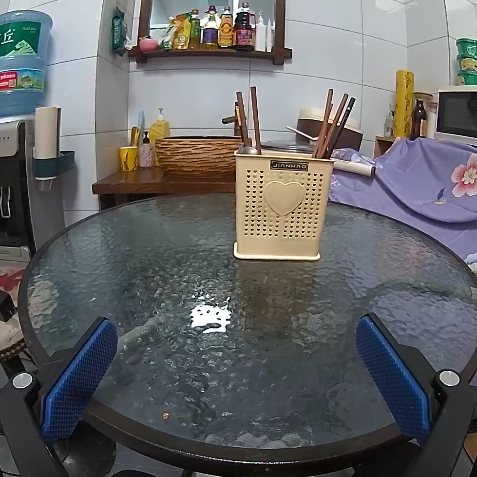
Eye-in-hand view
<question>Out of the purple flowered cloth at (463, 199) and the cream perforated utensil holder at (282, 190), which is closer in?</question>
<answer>The cream perforated utensil holder</answer>
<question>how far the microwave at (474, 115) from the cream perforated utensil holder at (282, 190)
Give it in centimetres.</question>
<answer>98.2 cm</answer>
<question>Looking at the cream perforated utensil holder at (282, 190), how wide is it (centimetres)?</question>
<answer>13.0 cm</answer>
